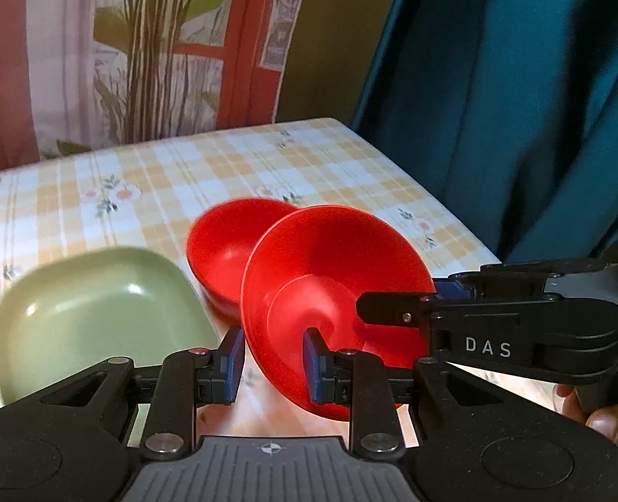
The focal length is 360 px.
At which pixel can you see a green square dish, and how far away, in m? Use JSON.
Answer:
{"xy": [94, 314], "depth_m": 0.235}

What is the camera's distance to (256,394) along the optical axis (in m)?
0.244

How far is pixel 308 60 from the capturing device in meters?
0.572

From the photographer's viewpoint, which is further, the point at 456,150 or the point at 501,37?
the point at 456,150

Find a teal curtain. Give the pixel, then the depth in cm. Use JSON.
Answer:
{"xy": [523, 90], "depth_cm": 34.3}

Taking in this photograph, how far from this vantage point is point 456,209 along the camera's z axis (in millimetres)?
499

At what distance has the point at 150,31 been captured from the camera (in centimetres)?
39.0

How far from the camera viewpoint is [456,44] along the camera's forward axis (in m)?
0.428

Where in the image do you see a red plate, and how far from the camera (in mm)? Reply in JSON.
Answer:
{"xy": [328, 280], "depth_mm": 215}

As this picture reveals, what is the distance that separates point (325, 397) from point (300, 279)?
108 mm

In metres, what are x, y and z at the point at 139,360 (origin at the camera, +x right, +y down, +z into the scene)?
(-0.115, 0.076, 0.224)

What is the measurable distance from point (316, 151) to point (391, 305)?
38.0 cm

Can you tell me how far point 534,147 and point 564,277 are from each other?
27.3 centimetres

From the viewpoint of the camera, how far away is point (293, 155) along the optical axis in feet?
1.628

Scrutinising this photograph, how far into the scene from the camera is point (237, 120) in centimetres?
56.0

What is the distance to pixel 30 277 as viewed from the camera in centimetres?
20.5

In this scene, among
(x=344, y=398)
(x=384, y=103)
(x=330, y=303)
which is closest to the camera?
(x=344, y=398)

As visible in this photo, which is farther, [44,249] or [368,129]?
[368,129]

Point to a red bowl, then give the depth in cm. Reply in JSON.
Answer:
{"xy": [225, 246], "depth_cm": 31.0}

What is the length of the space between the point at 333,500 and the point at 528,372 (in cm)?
10.4

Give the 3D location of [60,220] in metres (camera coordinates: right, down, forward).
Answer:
(-0.247, -0.030, 0.305)
